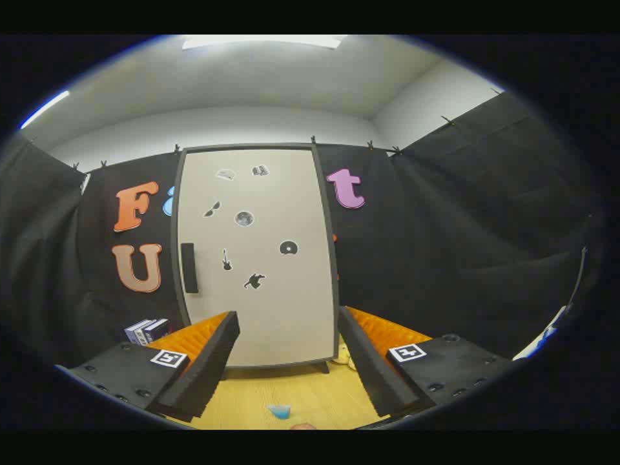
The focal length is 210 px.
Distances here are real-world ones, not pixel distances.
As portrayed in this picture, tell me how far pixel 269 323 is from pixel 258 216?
316mm

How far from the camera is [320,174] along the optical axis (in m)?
0.581

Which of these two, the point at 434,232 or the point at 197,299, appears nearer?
the point at 197,299

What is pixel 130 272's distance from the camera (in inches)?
29.51

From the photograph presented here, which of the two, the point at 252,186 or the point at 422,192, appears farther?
the point at 422,192

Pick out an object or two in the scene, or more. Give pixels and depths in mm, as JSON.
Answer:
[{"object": "black cloth wall", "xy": [448, 258], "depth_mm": 992}, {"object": "dark vertical handle", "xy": [188, 267], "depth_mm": 433}, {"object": "cabinet", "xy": [256, 258], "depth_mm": 496}]

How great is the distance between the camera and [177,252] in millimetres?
440

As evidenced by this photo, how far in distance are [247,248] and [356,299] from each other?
2.623 ft

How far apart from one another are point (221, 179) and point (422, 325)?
132.5cm

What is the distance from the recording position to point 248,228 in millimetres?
503

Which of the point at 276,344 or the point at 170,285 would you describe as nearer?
the point at 276,344

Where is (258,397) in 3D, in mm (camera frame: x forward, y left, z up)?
(424, 133, -561)

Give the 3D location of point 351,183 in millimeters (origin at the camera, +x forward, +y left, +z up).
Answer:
(1182, -245, 323)

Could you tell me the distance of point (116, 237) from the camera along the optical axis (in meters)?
0.755

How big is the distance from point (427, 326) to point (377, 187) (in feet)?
3.299

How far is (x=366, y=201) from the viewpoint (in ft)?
3.877

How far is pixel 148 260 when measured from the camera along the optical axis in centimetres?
79.3

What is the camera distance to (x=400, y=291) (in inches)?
43.67
